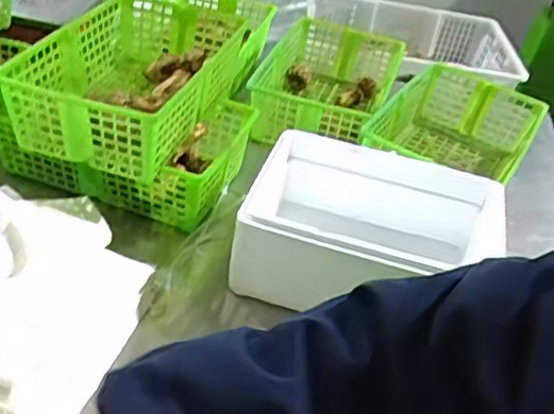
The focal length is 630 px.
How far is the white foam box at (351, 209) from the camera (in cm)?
77.5
